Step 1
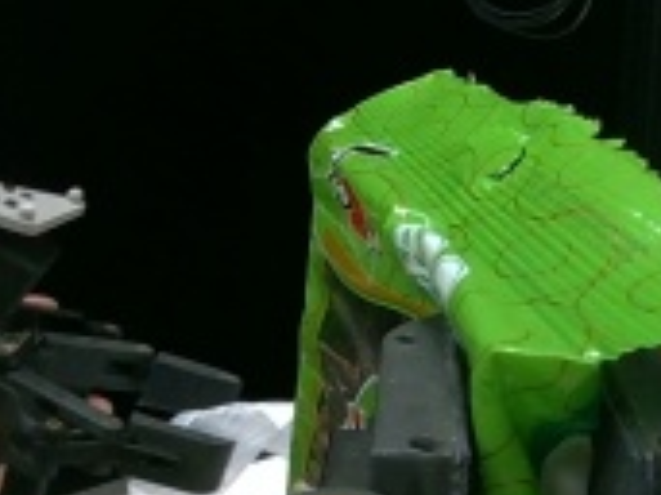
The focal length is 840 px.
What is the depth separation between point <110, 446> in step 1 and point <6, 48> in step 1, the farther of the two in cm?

88.2

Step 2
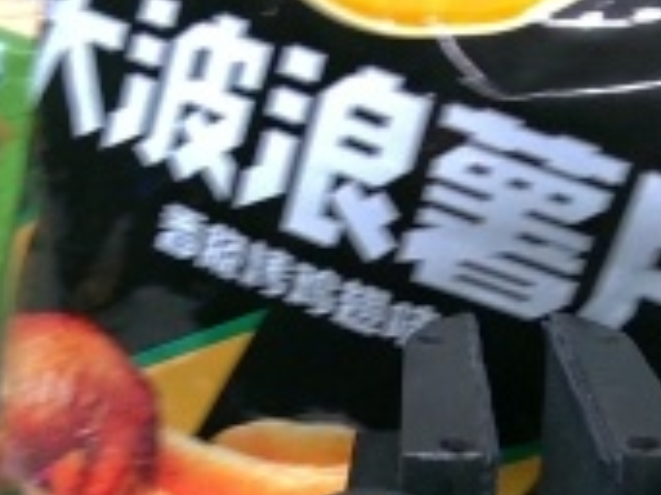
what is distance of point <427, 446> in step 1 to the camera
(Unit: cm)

7.7

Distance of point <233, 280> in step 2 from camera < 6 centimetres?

No

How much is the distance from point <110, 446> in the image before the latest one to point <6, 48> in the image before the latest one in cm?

100.2

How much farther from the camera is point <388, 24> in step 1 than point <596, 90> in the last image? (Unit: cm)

128.7

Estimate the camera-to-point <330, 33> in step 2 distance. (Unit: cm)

9.8

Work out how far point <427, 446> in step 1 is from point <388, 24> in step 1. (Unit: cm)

135.4

